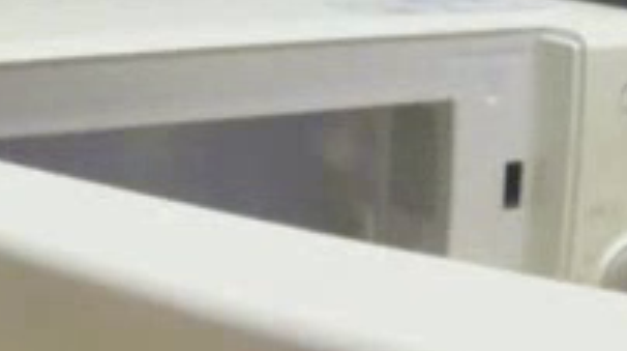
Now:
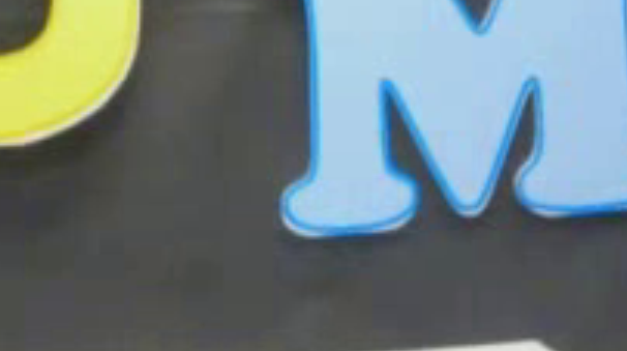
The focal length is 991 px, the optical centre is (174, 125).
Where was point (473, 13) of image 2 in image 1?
out of view
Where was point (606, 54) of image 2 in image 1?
out of view
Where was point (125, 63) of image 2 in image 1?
out of view
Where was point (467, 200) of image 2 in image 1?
out of view
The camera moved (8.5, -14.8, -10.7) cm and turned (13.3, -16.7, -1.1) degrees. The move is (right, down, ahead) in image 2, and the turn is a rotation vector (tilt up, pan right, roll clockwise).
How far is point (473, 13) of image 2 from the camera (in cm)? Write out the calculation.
Same point in image 1: out of view, so can't triangulate
Estimated depth ≈ 86.5 cm
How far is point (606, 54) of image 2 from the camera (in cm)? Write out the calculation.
Same point in image 1: out of view, so can't triangulate
Estimated depth ≈ 85.7 cm
